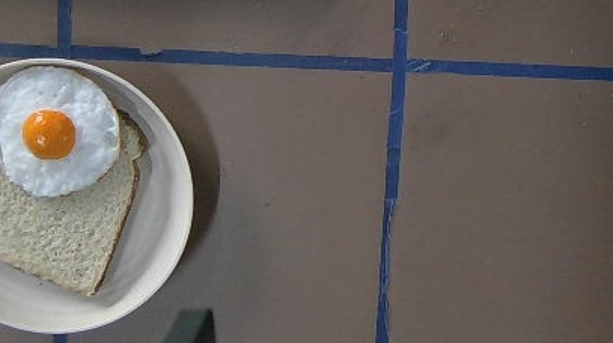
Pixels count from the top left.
The true width of the orange yolk is 3.4 centimetres.
Relative to the camera, the orange yolk sits at a depth of 47.5 centimetres.
